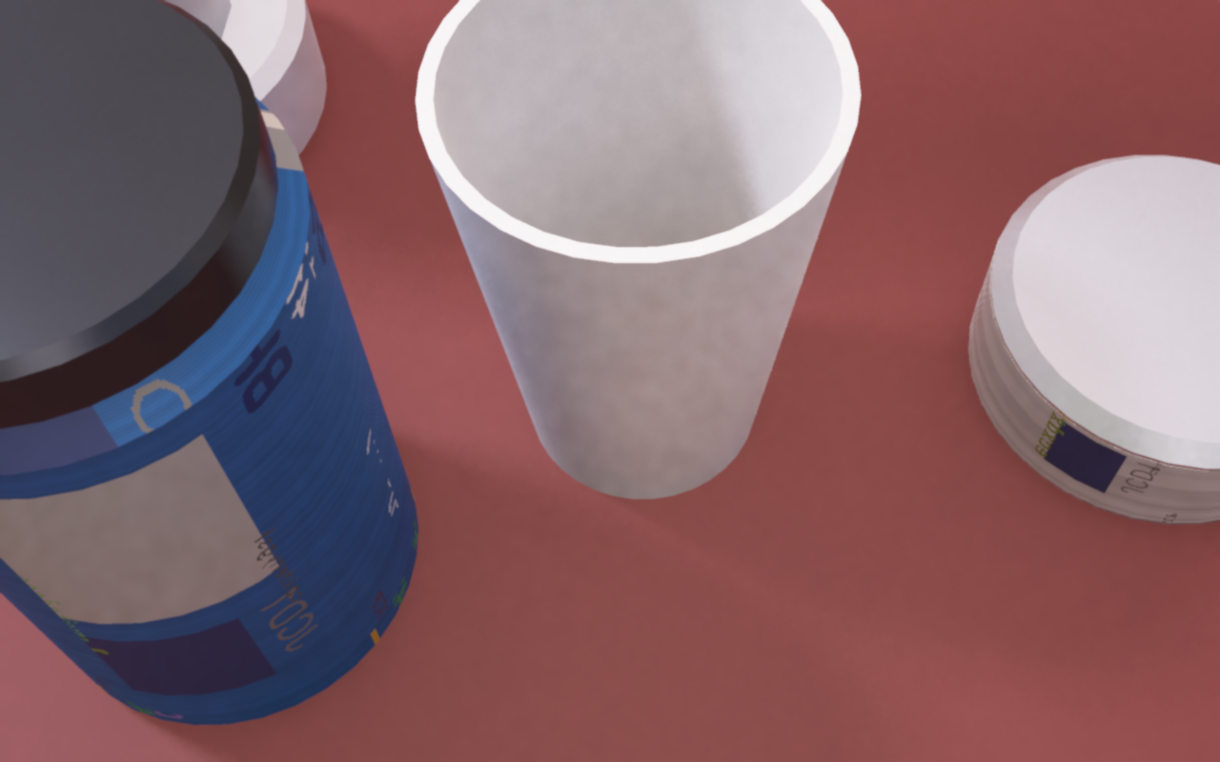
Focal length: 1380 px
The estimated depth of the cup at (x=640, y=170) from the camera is 30.9 cm.
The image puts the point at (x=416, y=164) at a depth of 37.8 cm.
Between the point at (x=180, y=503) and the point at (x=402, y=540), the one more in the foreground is the point at (x=180, y=503).
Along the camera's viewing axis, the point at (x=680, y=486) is 31.9 cm out.
